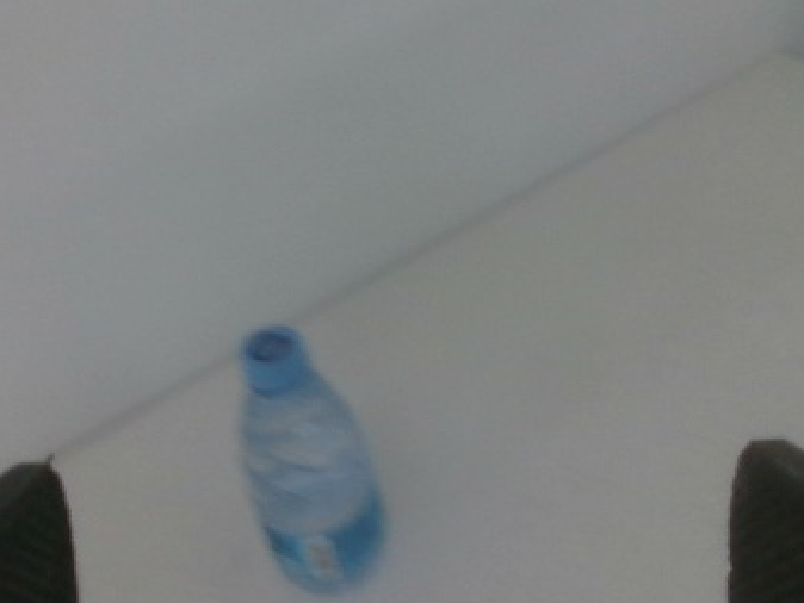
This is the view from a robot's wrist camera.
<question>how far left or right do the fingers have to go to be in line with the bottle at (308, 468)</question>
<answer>left 3.3 cm</answer>
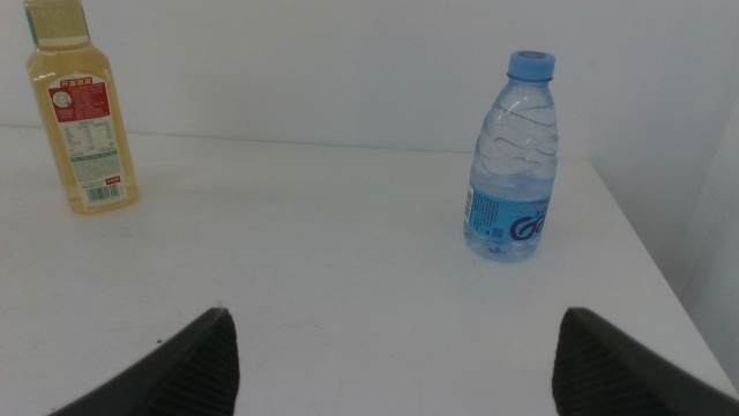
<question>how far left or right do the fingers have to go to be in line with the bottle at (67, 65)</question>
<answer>left 24.6 cm</answer>
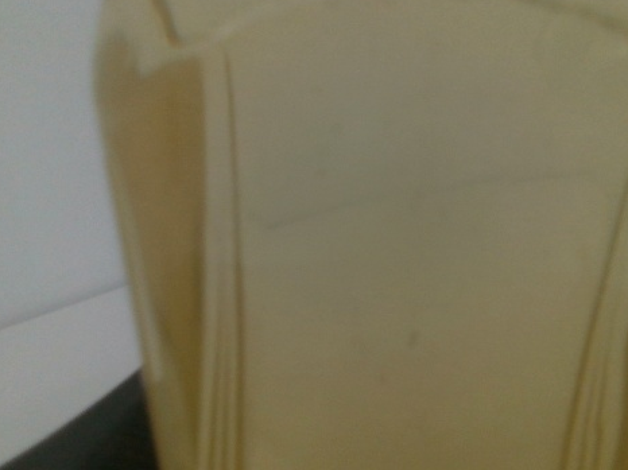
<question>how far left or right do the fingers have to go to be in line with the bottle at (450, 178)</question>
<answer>right 2.8 cm</answer>
